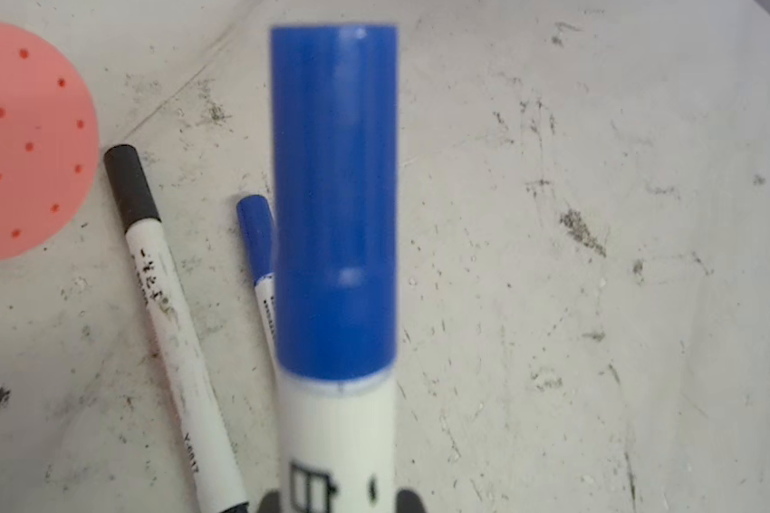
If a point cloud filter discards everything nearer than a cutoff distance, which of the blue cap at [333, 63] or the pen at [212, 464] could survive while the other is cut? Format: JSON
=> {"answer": "the pen"}
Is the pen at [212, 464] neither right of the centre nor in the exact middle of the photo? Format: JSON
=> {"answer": "yes"}
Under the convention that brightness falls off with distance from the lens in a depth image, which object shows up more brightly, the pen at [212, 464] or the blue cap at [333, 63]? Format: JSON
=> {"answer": "the blue cap"}
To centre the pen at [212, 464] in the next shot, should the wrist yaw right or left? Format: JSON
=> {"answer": "left"}
